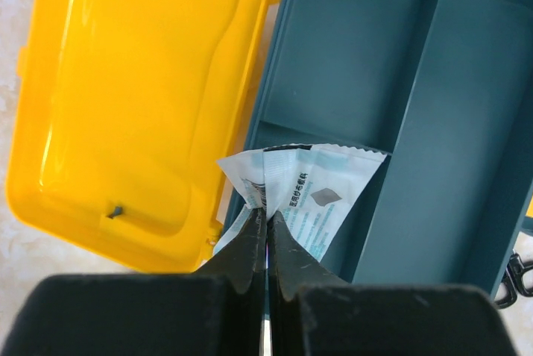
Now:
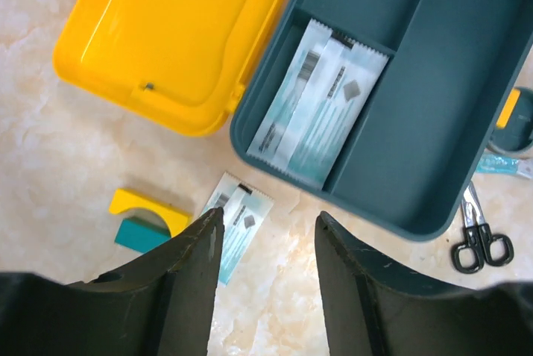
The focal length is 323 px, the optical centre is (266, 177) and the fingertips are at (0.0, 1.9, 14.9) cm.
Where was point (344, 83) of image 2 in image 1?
[311, 191]
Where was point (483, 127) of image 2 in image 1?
[510, 219]
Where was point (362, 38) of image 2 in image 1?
[340, 141]
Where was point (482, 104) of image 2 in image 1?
[501, 192]
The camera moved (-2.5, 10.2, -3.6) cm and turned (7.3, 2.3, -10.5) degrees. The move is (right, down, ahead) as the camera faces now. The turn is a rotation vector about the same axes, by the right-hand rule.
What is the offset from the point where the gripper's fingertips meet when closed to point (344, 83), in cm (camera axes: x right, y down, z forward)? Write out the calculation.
In image 1: (311, 191)
Lens distortion: small
Corrected for the turn = (311, 191) rotated by (-7.3, -2.3, 10.5) degrees = (291, 239)
Shift in y = 239 − 83 = 156 px
Pixels from centre = 239 − 177 = 62 px
Depth = (focal length × move down − pixels from centre × move ahead) / shift = (323 × 10.2 − 62 × (-3.6)) / 156 = (3294.6 − (-223.2)) / 156 = 3517.8 / 156 = 22.6 cm
Right of the camera = (x − centre x) × depth / focal length = (344 − 266) × 22.6 / 323 = 5.5 cm
Down from the camera = (y − centre y) × depth / focal length = (83 − 177) × 22.6 / 323 = -6.6 cm
Offset = (right, down, depth) − fingertips = (5.5, -6.6, 22.6) − (0.0, 1.9, 14.9) = (5.5, -8.5, 7.7) cm
Between the fingers? no
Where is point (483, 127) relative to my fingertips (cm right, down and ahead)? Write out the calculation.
In image 1: (510, 219)
Lens distortion: small
Corrected for the turn = (510, 219) rotated by (-7.3, -2.3, 10.5) degrees = (483, 303)
Shift in y = 303 − 127 = 176 px
Pixels from centre = 303 − 177 = 126 px
Depth = (focal length × move down − pixels from centre × move ahead) / shift = (323 × 10.2 − 126 × (-3.6)) / 176 = (3294.6 − (-453.6)) / 176 = 3748.2 / 176 = 21.3 cm
Right of the camera ≈ 14.5 cm
Down from the camera ≈ -3.3 cm
Offset = (right, down, depth) − fingertips = (14.5, -3.3, 21.3) − (0.0, 1.9, 14.9) = (14.5, -5.2, 6.4) cm
Between the fingers? no
